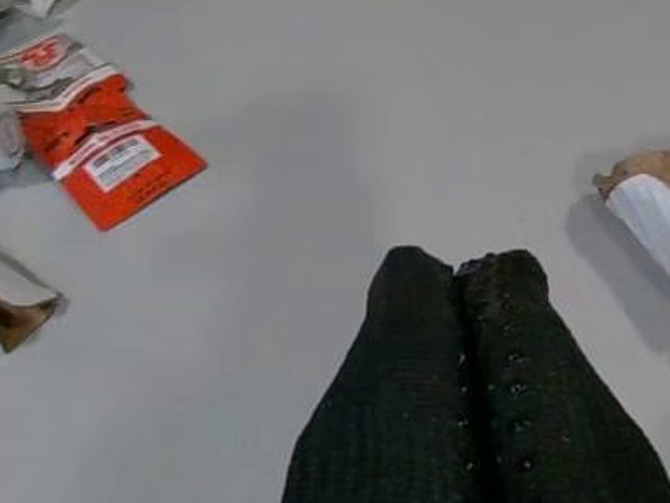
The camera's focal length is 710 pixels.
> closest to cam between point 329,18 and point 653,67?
point 653,67
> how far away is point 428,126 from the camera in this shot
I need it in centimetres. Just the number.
29.5
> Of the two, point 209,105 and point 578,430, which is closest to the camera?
point 578,430
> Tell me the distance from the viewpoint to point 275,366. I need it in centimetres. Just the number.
23.4
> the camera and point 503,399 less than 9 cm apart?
Yes.
